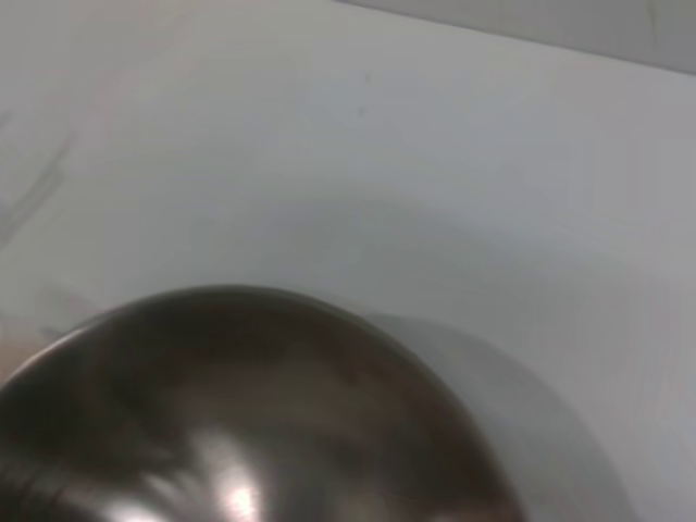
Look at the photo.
### Give me the depth of the spot at pixel x=484, y=119. Report lengths in inches.
12.6 inches.

### Is the spot at pixel x=488, y=202 more distant from the camera than 29 inches? True or false?
False.

### In terms of distance to the camera, which is greater: the spot at pixel x=318, y=219 or the spot at pixel x=132, y=57?
The spot at pixel x=132, y=57.

### Answer this for the image: the spot at pixel x=423, y=136 closer to the camera than the spot at pixel x=69, y=82? True or false?
True.

